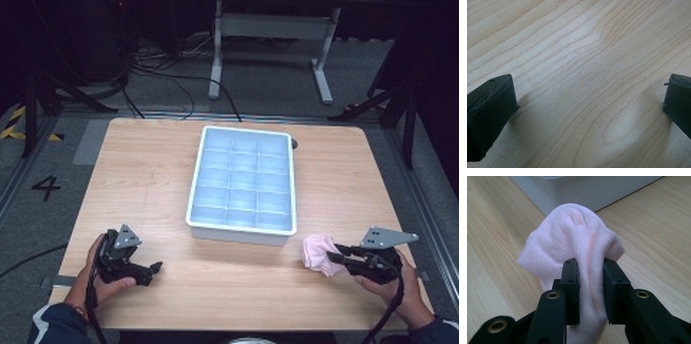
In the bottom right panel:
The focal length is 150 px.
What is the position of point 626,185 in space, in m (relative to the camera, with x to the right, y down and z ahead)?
(0.069, -0.108, 0.221)

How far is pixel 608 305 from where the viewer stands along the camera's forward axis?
7.8 centimetres

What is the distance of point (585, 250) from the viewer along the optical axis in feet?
0.315

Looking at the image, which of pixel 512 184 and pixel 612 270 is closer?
pixel 612 270

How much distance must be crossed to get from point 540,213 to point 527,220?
2.2 cm

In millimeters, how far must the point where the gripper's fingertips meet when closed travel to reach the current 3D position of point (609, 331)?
67

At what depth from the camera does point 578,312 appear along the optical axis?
2.96 inches

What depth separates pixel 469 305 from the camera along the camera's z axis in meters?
0.149

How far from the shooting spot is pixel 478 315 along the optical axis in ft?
0.472

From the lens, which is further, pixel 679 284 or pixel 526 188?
pixel 526 188

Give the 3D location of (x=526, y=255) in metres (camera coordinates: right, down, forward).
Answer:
(-0.037, -0.003, 0.105)

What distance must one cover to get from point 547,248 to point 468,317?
0.111 meters

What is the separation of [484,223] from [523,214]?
5.5cm

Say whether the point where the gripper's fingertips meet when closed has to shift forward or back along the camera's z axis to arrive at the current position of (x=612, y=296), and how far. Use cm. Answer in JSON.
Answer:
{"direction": "back", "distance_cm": 4.1}

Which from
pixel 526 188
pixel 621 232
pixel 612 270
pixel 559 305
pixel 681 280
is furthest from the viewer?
pixel 526 188

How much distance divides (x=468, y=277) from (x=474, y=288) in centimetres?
1.7

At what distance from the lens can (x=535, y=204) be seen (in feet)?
0.753

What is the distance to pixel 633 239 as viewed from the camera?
0.639 feet

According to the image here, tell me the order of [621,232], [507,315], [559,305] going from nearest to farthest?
1. [559,305]
2. [507,315]
3. [621,232]

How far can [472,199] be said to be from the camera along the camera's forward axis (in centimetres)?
23.8

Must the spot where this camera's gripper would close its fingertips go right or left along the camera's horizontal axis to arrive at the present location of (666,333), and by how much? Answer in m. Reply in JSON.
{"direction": "right", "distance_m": 0.020}

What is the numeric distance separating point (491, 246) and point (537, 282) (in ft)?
0.264

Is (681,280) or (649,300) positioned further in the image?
(681,280)

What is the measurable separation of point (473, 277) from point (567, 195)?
13.7cm

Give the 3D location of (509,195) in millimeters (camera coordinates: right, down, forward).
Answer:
(-113, -104, 243)

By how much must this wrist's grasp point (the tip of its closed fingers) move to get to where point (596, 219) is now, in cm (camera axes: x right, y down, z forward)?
(0.6, -3.7, 0.3)

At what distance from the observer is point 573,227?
0.104 m
